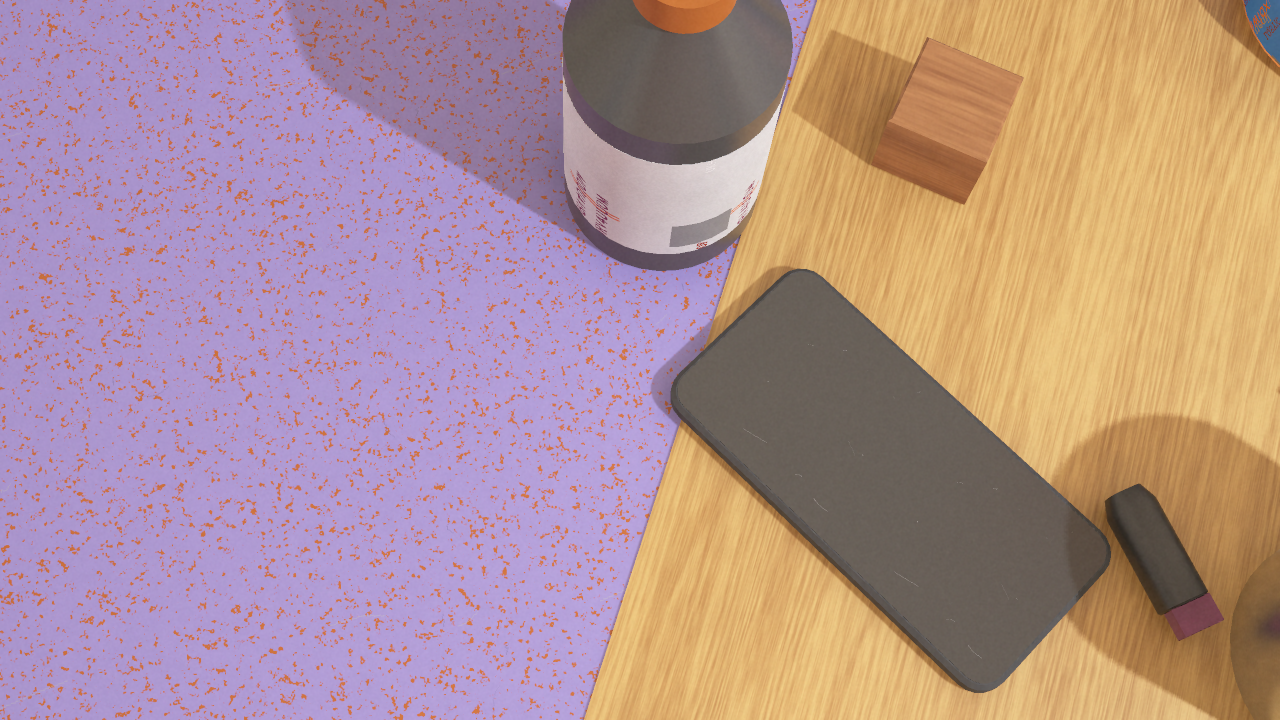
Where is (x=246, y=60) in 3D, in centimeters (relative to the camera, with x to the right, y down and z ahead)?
(-13.9, -10.6, 57.8)

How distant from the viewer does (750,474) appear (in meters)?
0.527

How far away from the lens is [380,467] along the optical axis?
20.94 inches

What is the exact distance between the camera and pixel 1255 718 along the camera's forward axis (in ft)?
1.686

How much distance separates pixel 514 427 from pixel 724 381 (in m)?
0.070

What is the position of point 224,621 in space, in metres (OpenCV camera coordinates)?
(-0.130, 0.082, 0.514)

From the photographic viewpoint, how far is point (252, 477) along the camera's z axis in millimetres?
529

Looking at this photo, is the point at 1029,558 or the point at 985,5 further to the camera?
the point at 985,5

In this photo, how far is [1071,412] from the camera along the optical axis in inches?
21.51

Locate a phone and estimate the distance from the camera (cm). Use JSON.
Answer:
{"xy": [891, 479], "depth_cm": 52.8}

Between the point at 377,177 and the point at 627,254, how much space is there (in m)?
0.092

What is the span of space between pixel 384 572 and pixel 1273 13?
0.362 m

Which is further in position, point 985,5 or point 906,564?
point 985,5

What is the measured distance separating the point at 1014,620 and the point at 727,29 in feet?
0.676

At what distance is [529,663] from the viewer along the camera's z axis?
513mm

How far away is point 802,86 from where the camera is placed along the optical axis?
582mm

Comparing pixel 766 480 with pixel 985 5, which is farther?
pixel 985 5

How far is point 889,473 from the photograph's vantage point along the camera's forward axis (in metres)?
0.528
